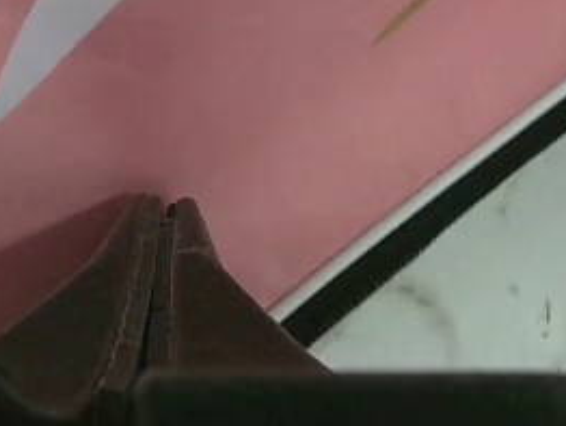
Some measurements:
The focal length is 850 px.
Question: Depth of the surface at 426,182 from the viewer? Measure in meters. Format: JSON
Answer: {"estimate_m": 0.187}

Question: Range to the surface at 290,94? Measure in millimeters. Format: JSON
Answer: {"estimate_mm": 163}

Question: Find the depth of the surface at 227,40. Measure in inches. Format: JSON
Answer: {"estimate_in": 6.0}

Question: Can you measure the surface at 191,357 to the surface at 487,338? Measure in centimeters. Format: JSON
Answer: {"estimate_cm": 15.0}

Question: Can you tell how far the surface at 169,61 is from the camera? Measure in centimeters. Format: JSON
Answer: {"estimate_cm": 14.9}

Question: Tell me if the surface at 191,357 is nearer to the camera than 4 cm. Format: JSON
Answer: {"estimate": false}

